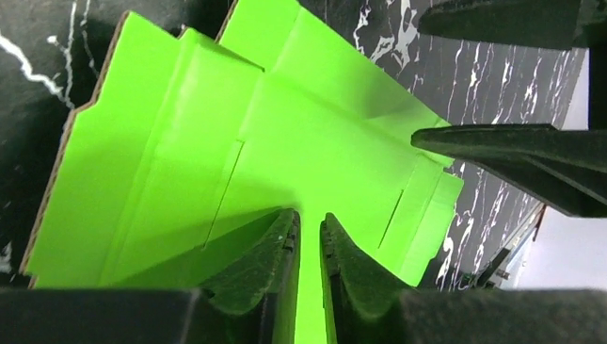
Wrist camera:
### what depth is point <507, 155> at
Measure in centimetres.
Maybe 14.3 cm.

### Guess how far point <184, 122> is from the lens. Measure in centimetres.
That's 10.1 cm.

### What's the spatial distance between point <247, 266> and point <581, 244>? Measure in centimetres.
I'd say 73.4 cm.

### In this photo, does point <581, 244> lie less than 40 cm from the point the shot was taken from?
no

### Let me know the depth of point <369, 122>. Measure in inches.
About 6.2 in from the camera.

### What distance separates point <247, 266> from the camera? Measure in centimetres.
It's about 9.2 cm away.

